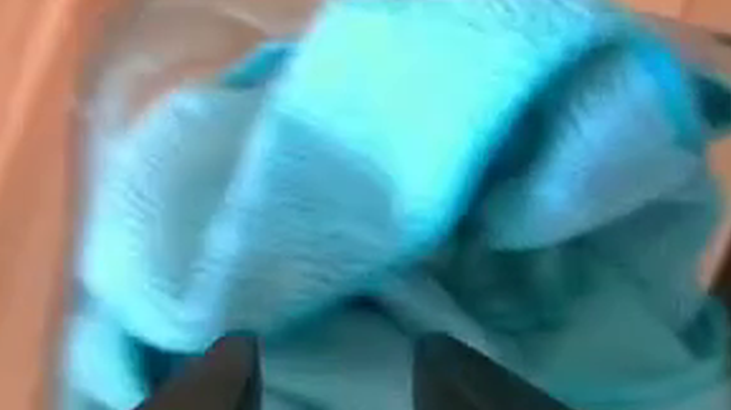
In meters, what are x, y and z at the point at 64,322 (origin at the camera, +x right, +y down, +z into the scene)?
(-0.090, 0.035, 0.235)

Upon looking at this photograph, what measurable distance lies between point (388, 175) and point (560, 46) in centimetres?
3.3

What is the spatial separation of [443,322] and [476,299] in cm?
1.1

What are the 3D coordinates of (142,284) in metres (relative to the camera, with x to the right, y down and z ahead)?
(-0.036, 0.013, 0.130)

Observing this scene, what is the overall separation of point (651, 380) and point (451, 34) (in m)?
0.09

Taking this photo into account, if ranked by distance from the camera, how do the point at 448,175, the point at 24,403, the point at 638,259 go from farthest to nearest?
the point at 24,403 > the point at 638,259 > the point at 448,175

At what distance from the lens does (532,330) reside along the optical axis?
16.1 centimetres

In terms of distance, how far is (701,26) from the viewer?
284 millimetres

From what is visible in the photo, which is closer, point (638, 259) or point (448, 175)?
point (448, 175)

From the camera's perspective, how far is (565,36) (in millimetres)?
116

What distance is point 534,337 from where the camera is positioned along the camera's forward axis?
0.16 metres

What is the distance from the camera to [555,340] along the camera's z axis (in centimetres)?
16.2

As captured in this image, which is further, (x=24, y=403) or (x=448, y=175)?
(x=24, y=403)

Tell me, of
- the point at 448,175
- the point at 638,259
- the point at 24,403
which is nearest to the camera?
the point at 448,175

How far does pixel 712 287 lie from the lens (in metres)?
0.29

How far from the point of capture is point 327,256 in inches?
5.21

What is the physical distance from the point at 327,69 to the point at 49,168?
0.13 metres

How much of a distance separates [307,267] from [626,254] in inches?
2.81

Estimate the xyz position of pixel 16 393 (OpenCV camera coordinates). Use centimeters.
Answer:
(-10.5, 5.6, 23.3)

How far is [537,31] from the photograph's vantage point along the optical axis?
0.382ft

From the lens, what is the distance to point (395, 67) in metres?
0.13

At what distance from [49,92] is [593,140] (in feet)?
0.54
